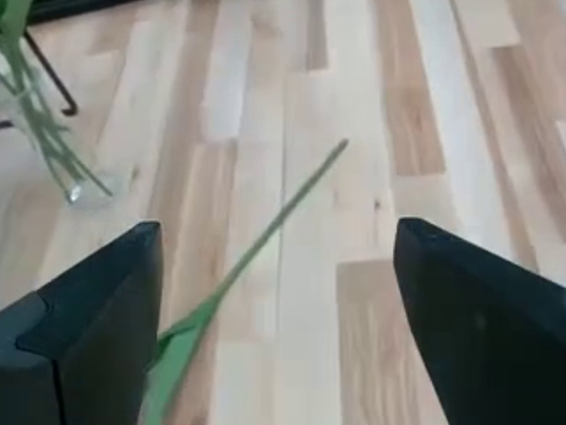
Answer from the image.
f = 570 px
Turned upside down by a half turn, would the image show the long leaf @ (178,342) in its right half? yes
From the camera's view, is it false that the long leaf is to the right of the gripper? yes
